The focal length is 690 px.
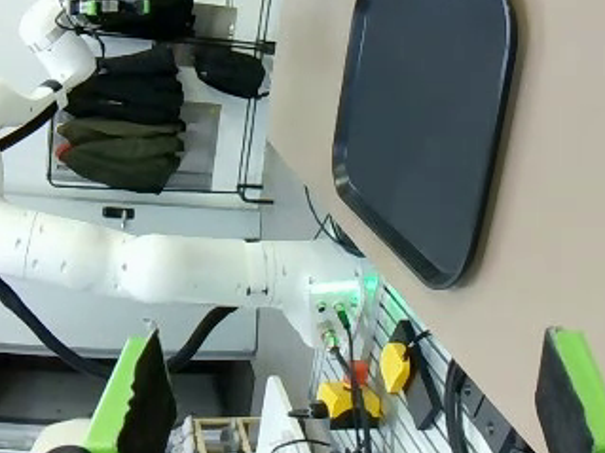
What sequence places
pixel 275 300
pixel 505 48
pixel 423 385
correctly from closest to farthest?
pixel 505 48 → pixel 423 385 → pixel 275 300

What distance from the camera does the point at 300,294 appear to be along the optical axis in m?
1.077

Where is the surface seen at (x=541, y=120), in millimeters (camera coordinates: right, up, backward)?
(165, 72, -451)

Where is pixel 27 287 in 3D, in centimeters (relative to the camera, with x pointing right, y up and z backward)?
(-185.5, -43.5, -438.8)

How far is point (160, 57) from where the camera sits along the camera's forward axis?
13.165ft

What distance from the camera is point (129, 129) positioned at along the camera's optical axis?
4084mm

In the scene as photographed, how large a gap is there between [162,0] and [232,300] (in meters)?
3.231

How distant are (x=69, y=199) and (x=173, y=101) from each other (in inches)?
39.21

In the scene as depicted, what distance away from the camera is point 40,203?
433.6 cm

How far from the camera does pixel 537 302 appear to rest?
0.452 m

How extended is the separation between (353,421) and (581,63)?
74.9cm

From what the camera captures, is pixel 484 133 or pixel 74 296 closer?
pixel 484 133

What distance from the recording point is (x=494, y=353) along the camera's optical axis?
19.64 inches

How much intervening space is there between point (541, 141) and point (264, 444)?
108.7 cm

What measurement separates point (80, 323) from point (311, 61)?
402.2 cm

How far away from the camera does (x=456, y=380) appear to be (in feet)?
2.649

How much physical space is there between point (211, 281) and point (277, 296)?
11.3 centimetres

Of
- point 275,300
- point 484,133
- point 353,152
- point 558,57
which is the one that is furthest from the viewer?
point 275,300

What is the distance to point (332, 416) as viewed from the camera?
3.376 feet

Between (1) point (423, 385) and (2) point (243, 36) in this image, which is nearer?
(1) point (423, 385)

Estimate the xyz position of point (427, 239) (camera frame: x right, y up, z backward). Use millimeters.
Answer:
(112, -13, -611)

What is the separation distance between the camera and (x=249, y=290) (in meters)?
1.071

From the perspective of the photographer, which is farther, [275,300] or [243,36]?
[243,36]
